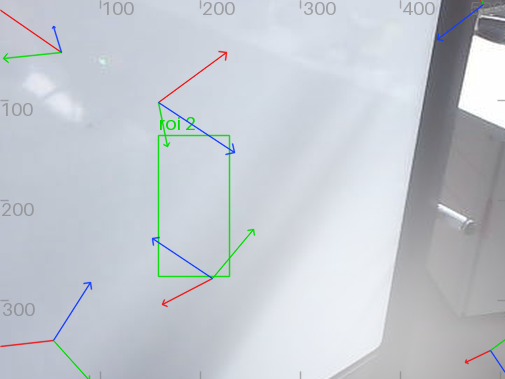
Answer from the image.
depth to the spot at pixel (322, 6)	45.4 cm
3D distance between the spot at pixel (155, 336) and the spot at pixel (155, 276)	5.6 cm
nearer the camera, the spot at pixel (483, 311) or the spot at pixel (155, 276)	the spot at pixel (155, 276)
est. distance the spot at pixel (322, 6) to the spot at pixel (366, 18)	4.8 cm
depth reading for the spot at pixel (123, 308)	45.6 cm
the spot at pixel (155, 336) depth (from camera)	48.8 cm
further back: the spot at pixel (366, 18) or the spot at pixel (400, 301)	the spot at pixel (400, 301)
